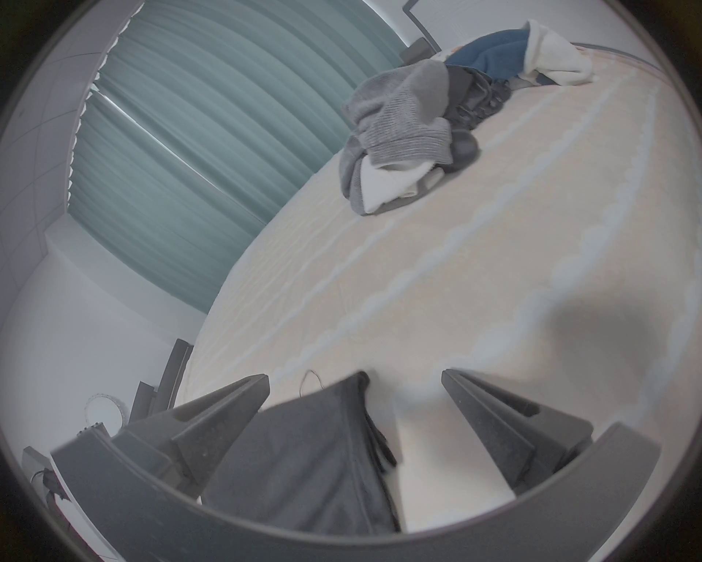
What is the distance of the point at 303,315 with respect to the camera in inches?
8.73

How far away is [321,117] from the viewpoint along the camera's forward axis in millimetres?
1024

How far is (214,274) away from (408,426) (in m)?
2.238

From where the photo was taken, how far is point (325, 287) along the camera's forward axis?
220 mm

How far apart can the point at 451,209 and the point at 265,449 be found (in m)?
0.265

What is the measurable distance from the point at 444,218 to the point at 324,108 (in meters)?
1.398

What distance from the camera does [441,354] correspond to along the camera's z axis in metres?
0.098

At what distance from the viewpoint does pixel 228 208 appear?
4.408ft

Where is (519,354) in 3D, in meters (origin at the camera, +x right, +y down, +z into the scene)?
(0.081, 0.036, 0.070)

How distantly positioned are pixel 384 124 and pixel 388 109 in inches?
0.82

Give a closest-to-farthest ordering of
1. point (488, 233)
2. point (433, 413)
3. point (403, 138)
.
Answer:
point (433, 413) < point (488, 233) < point (403, 138)

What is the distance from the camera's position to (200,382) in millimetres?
421

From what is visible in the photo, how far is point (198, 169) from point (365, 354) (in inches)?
69.71

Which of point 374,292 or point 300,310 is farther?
point 300,310

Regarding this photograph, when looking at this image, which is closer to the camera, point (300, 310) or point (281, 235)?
point (300, 310)

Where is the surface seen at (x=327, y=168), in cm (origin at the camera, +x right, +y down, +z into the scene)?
(-11.2, -53.7, 82.1)

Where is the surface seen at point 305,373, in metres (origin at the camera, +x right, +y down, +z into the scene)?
(-0.042, 0.086, 0.164)

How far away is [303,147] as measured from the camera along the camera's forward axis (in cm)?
114.4

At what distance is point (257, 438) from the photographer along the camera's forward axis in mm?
137

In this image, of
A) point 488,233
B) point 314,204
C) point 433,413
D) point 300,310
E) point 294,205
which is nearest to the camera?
point 433,413

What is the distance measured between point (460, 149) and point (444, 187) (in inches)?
1.75

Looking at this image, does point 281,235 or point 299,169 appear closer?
point 281,235

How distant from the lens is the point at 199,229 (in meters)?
1.412
